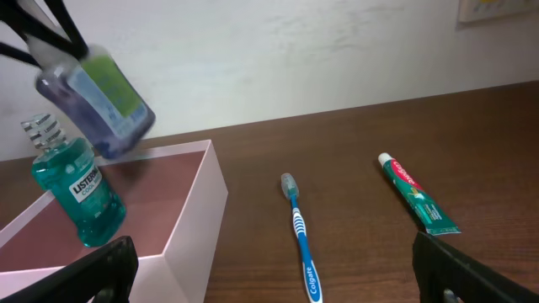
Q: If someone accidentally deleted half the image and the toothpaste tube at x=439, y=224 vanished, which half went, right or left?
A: right
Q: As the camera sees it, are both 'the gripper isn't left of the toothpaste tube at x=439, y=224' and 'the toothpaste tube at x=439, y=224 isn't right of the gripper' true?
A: no
